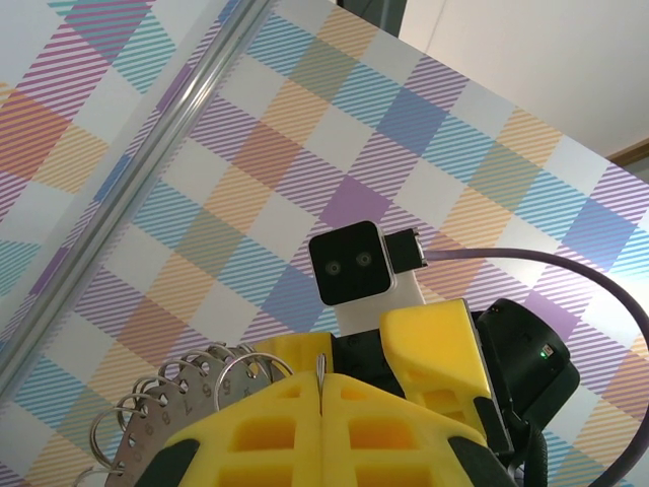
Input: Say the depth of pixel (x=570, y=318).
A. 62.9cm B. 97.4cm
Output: A.
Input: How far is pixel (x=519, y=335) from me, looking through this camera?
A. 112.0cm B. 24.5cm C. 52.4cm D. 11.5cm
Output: B.
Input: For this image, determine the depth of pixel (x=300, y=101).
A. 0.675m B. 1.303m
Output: A.
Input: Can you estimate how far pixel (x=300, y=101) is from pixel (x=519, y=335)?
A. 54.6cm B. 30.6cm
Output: A.
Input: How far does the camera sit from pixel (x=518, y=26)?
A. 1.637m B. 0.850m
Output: A.
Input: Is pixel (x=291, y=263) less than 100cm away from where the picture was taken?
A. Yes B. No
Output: A.
